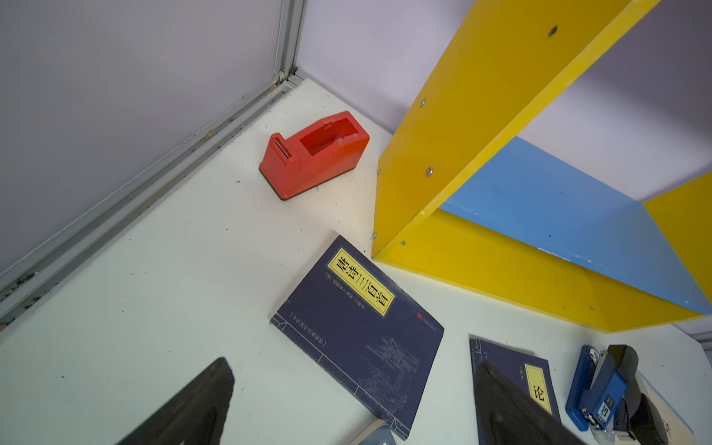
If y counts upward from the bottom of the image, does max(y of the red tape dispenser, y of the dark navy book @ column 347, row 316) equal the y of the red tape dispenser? yes
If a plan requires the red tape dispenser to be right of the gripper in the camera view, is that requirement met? no
